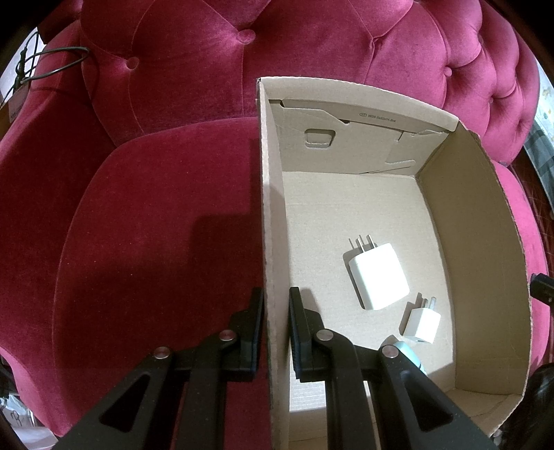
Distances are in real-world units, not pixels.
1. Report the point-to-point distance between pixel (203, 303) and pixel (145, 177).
My estimate is 19.5 cm.
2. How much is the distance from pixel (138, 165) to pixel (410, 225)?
Estimated: 37.6 cm.
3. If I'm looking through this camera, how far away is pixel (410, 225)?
Close to 20.9 cm.
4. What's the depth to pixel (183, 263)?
I'd say 19.5 cm.
